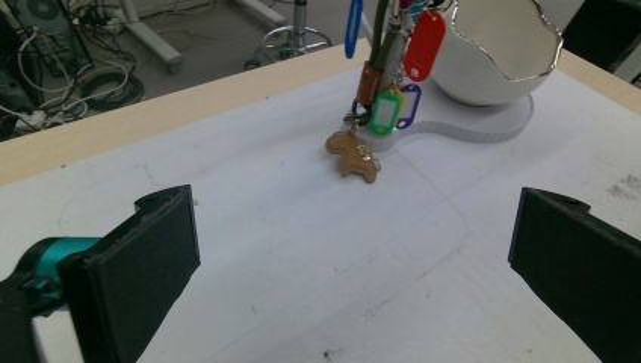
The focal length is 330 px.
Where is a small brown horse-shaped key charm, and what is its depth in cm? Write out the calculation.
Pixel: (353, 155)
Opposite edges: (340, 131), (364, 180)
Span in pixels = sqrt((364 - 340)^2 + (180 - 131)^2) = 55 px
Physical span ≈ 5.1 cm
Distance = focal length * physical span / span in pixels = 330 * 5.1 / 55 = 30.6 cm
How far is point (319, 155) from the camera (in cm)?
31.5
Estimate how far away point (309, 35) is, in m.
1.524
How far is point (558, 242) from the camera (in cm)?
7.8
